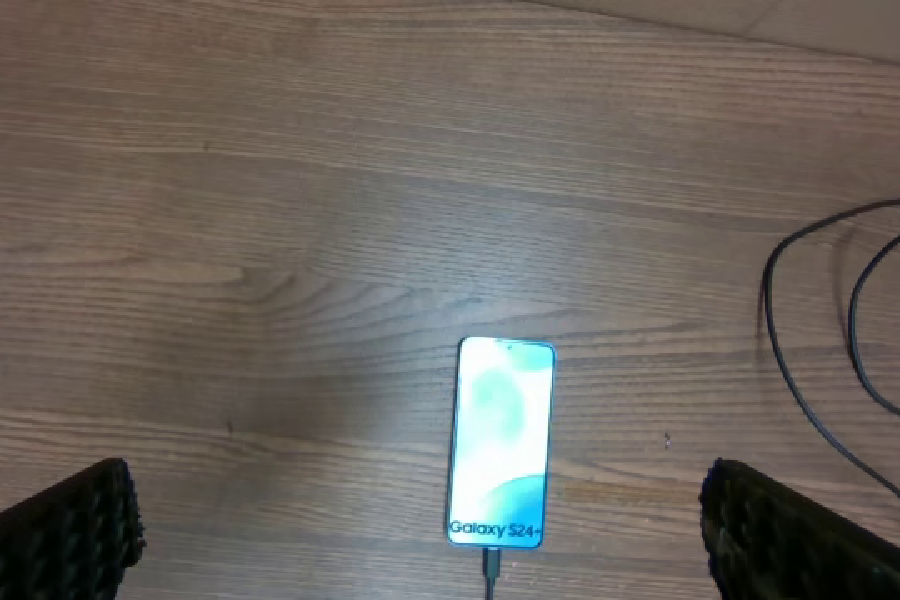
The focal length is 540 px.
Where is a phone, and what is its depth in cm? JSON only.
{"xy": [499, 459], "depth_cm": 41.6}
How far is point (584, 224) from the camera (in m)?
0.445
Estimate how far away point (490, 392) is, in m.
0.419
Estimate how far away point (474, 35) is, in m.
0.448
